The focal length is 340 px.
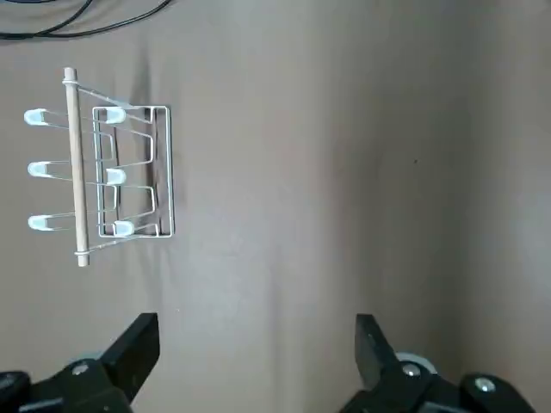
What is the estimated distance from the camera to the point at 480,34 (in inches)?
21.93

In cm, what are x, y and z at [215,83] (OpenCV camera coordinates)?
(-10.6, -22.2, 57.7)

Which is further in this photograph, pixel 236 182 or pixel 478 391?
pixel 236 182

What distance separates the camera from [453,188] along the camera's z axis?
583mm

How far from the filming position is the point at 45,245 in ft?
2.007

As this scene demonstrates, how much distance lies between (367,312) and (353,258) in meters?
0.105

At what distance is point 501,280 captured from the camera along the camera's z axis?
59.6 centimetres

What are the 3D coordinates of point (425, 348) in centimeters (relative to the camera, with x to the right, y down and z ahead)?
(27.4, 25.4, 61.2)

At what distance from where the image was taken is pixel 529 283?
0.595 metres

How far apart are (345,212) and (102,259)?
451 millimetres

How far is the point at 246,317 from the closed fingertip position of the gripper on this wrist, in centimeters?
48.4

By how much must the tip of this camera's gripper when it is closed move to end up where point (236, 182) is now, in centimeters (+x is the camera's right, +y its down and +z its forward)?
(-6.4, -10.1, 43.6)

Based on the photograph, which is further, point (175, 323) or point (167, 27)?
point (175, 323)

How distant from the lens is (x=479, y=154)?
0.576m

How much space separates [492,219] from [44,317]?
0.842 m

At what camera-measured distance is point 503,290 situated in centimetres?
59.8

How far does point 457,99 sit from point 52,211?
2.441 ft

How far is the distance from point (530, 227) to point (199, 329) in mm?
624

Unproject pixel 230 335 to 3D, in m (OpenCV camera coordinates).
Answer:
(-0.087, 0.232, 0.619)

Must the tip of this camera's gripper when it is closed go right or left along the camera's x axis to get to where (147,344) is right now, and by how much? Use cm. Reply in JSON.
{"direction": "left", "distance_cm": 4.2}

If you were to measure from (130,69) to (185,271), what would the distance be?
0.370 meters

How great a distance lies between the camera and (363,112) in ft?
1.884

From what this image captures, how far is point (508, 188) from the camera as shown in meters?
0.580

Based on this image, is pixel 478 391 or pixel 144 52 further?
pixel 144 52

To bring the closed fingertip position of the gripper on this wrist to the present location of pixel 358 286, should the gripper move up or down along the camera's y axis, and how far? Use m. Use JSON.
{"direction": "down", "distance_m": 0.086}
